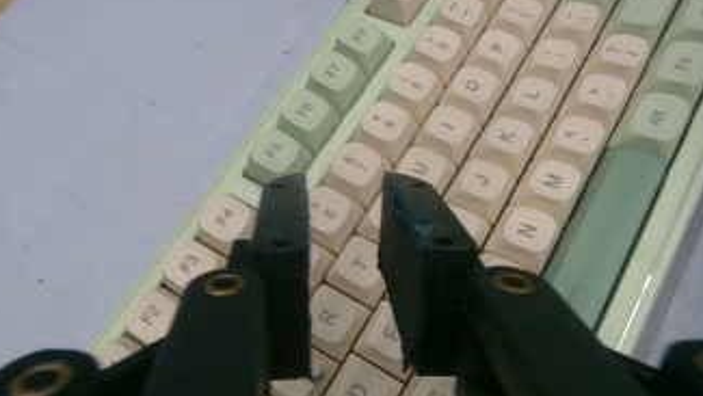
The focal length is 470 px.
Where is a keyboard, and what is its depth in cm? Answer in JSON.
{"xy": [541, 96], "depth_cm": 15.6}
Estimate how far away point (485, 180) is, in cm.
14.8
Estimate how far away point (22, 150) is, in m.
0.24
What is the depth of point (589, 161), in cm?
14.6
